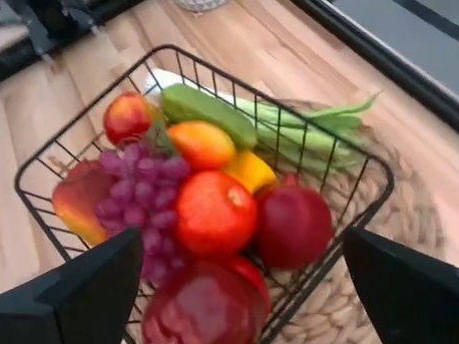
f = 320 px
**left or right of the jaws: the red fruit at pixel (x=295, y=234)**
Right.

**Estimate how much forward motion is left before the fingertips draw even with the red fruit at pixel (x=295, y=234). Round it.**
15 cm.

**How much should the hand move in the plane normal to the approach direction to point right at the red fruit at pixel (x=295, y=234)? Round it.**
Right by 5 cm, down by 8 cm.

